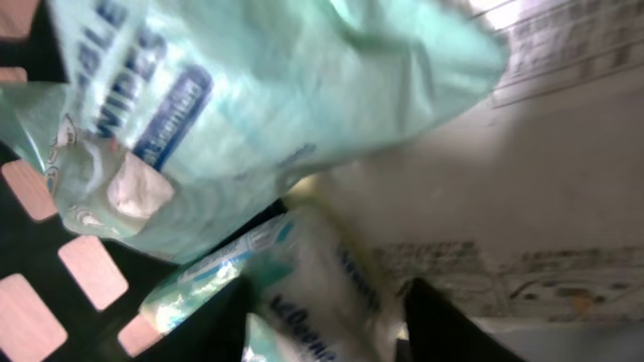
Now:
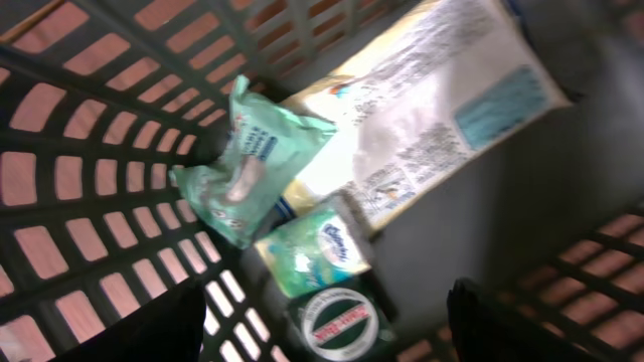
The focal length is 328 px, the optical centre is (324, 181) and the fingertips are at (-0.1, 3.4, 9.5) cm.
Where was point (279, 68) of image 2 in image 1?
out of view
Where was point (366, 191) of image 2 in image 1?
[503, 274]
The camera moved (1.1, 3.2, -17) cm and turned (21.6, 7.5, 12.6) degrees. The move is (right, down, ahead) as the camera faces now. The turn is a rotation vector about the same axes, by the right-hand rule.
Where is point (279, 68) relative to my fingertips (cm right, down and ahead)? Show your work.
Match in image 1: out of view, so can't triangulate
Estimated depth ≈ 23.8 cm
Right of the camera = (x - centre x) · depth / focal length = (279 - 324) · 23.8 / 328 = -3.3 cm
Down from the camera = (y - centre y) · depth / focal length = (68 - 181) · 23.8 / 328 = -8.2 cm
Offset = (right, down, depth) - fingertips = (-3.3, -8.2, 23.8) - (-0.1, 3.4, 9.5) = (-3.2, -11.6, 14.3) cm
Between the fingers? no
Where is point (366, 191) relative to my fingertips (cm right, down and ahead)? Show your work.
Match in image 1: (503, 274)
Lens distortion: small
Without the rotation = (503, 274) rotated by (-21.6, -7.5, -12.6) degrees = (507, 372)
Shift in y = 372 - 191 = 181 px
Pixels from centre = 372 - 181 = 191 px
Depth = (focal length · move down - pixels from centre · move ahead) / shift = (328 · 3.2 - 191 · (-17)) / 181 = (1049.6 - (-3247)) / 181 = 4296.6 / 181 = 23.7 cm
Right of the camera = (x - centre x) · depth / focal length = (366 - 324) · 23.7 / 328 = 3.0 cm
Down from the camera = (y - centre y) · depth / focal length = (191 - 181) · 23.7 / 328 = 0.7 cm
Offset = (right, down, depth) - fingertips = (3.0, 0.7, 23.7) - (-0.1, 3.4, 9.5) = (3.1, -2.7, 14.2) cm
Between the fingers? no
